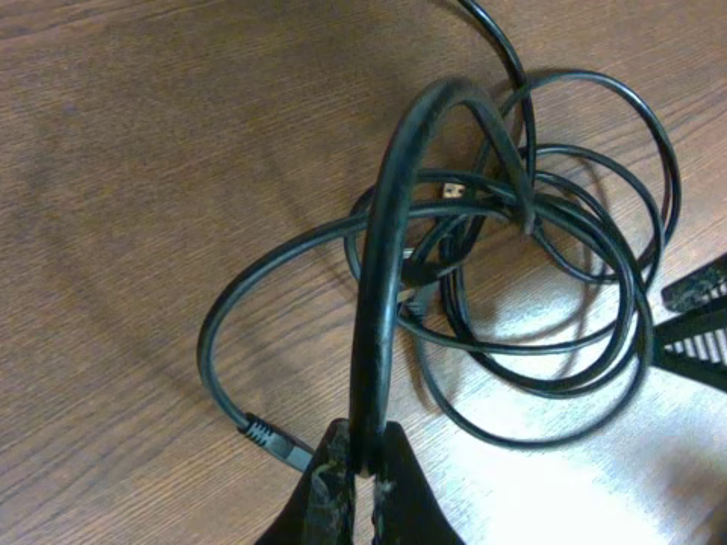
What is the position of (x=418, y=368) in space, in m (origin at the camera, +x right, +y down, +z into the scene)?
(0.030, 0.052, 0.266)

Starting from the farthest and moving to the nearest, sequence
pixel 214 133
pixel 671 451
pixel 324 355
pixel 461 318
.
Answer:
pixel 671 451, pixel 461 318, pixel 324 355, pixel 214 133

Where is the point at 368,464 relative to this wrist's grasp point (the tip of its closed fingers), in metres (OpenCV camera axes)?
(0.000, -0.003, -0.016)

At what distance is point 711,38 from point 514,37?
19.3 centimetres

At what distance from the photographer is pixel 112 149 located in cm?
20.5

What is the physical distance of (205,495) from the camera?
0.223 metres

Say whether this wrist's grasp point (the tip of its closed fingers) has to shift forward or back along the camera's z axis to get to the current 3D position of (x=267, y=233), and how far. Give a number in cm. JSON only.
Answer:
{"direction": "forward", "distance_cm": 13.6}

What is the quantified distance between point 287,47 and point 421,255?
4.72 inches

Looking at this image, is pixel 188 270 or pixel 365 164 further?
pixel 365 164

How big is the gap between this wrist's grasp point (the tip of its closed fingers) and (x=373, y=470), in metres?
0.023

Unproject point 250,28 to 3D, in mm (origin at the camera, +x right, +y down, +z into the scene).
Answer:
(-52, -113, 227)

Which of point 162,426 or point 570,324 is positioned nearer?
point 162,426

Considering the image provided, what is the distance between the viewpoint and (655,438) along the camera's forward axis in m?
0.348

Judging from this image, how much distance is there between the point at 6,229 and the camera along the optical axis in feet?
0.628

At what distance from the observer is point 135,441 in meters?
0.211

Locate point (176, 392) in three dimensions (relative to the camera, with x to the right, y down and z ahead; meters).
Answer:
(-0.082, 0.053, 0.217)

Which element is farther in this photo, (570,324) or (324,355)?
(570,324)

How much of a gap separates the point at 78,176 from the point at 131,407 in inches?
3.88

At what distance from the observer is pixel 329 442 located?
0.266 feet

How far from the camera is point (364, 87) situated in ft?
0.819

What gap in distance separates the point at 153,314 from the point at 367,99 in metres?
0.146

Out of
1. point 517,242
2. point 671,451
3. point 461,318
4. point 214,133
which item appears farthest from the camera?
point 671,451

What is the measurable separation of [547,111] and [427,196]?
102 mm

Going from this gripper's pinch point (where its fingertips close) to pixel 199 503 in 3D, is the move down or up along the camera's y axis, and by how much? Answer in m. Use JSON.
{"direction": "down", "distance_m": 0.070}

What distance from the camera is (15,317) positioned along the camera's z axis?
0.634 ft

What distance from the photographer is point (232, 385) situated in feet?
0.744

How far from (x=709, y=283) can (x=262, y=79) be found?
0.869 feet
